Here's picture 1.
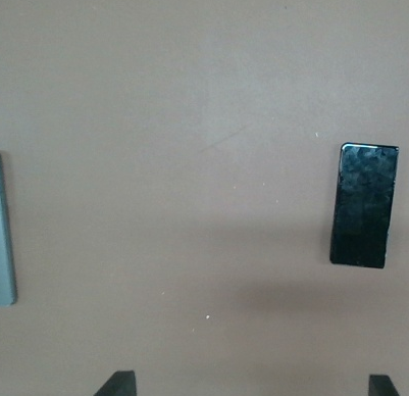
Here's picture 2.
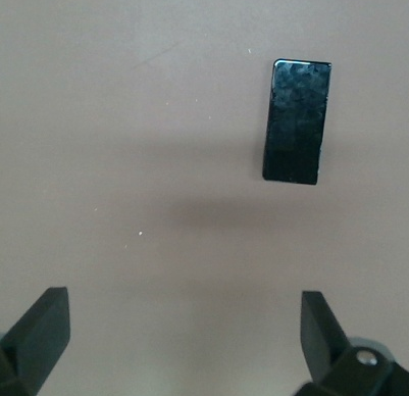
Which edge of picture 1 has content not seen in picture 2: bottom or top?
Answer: top
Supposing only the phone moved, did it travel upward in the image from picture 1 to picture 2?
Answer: yes
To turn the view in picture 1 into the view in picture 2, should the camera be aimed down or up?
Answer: down
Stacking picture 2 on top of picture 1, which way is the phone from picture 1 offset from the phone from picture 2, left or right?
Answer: right
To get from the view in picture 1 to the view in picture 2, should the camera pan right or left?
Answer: right
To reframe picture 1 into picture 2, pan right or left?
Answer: right
